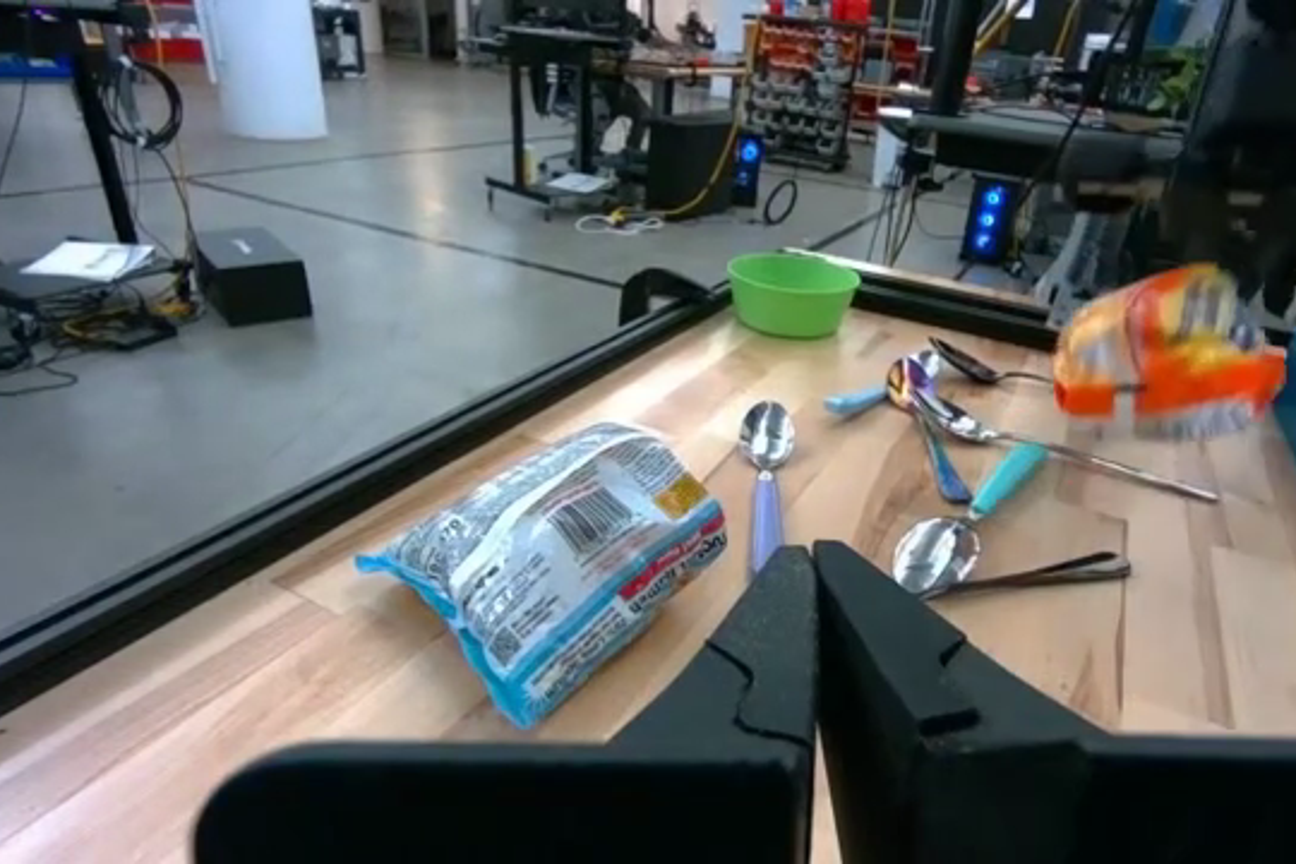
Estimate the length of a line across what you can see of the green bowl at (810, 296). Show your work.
Physical size: about 10.5 cm
Opposite edges: (733, 290), (850, 301)
Apparent size = sqrt((850 - 733)^2 + (301 - 290)^2) = 118 px
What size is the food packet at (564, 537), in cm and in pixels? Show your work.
Physical size: about 11.3 cm
Opposite edges: (457, 632), (665, 448)
Apparent size = sqrt((665 - 457)^2 + (632 - 448)^2) = 278 px
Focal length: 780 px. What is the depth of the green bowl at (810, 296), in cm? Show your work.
Distance = focal length * physical size / apparent size = 780 * 10.5 / 118 = 69.4 cm
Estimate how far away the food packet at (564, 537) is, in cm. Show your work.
Distance = focal length * physical size / apparent size = 780 * 11.3 / 278 = 31.7 cm
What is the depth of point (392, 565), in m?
0.316
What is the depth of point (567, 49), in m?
3.738
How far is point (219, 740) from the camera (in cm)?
25.8
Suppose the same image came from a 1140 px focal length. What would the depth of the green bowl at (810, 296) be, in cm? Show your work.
Distance = focal length * physical size / apparent size = 1140 * 10.5 / 118 = 101.4 cm
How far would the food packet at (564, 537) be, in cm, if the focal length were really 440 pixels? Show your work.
Distance = focal length * physical size / apparent size = 440 * 11.3 / 278 = 17.9 cm
